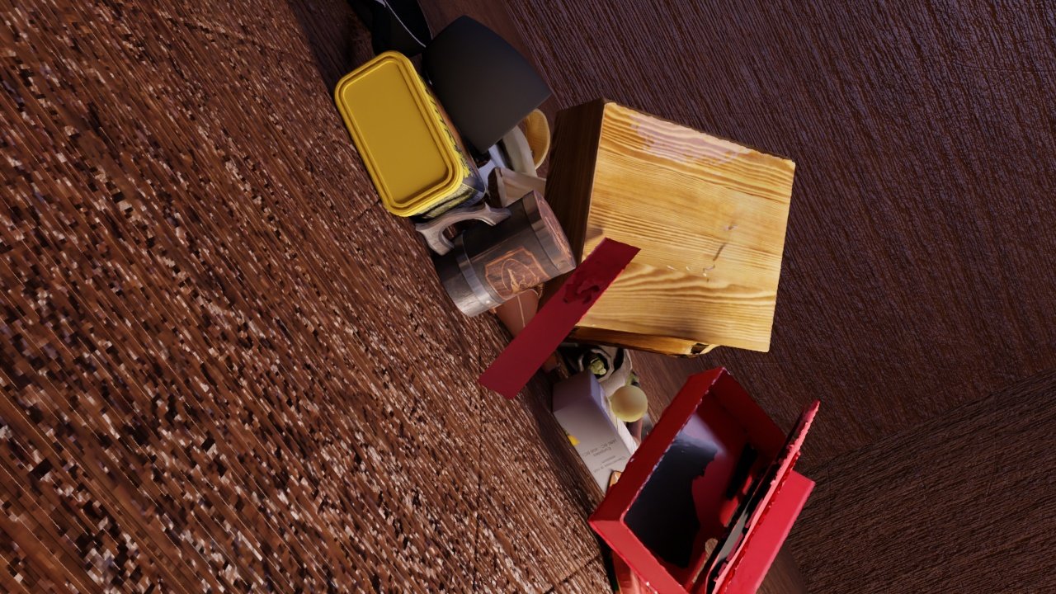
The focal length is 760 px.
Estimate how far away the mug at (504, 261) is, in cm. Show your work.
Endpoints: (443, 287), (560, 226)
Real size ≈ 12.0 cm
Apparent size = √((560 − 443)² + (287 − 226)²) = 132 px
Distance = focal length × real size ÷ apparent size = 760 × 12.0 ÷ 132 = 69.1 cm
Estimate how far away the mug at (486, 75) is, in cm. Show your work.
Endpoints: (439, 32), (517, 125)
Real size ≈ 11.0 cm
Apparent size = √((517 − 439)² + (125 − 32)²) = 121 px
Distance = focal length × real size ÷ apparent size = 760 × 11.0 ÷ 121 = 69.1 cm
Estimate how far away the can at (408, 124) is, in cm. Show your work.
Endpoints: (369, 61), (444, 212)
Real size ≈ 15.1 cm
Apparent size = √((444 − 369)² + (212 − 61)²) = 169 px
Distance = focal length × real size ÷ apparent size = 760 × 15.1 ÷ 169 = 67.9 cm
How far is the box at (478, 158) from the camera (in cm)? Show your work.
Endpoints: (424, 74), (491, 193)
Real size ≈ 18.5 cm
Apparent size = √((491 − 424)² + (193 − 74)²) = 137 px
Distance = focal length × real size ÷ apparent size = 760 × 18.5 ÷ 137 = 102.6 cm
